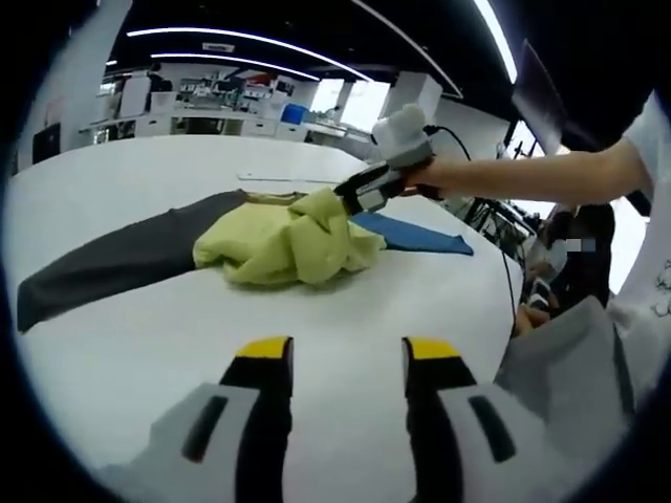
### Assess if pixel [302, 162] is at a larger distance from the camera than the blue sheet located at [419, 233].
yes

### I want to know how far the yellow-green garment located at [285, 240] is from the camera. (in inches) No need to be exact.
9

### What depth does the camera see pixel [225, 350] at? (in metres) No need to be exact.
0.15

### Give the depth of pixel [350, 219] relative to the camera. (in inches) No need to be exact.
18

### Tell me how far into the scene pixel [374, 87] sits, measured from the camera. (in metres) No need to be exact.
5.00

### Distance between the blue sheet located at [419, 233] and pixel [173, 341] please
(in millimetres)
510

